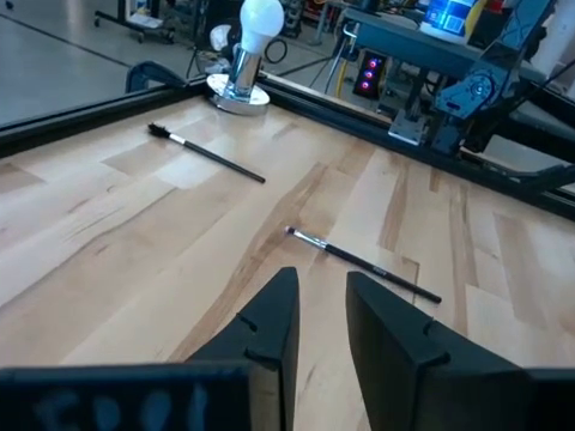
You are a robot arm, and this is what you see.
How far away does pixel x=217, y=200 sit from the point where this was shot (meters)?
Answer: 0.361 meters
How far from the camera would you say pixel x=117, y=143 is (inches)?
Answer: 15.8 inches
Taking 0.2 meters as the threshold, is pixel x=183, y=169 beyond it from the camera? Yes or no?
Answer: Yes
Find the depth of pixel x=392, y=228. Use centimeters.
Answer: 40.1 centimeters
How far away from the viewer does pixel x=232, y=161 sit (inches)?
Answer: 17.1 inches
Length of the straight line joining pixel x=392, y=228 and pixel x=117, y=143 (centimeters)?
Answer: 29.6 centimeters
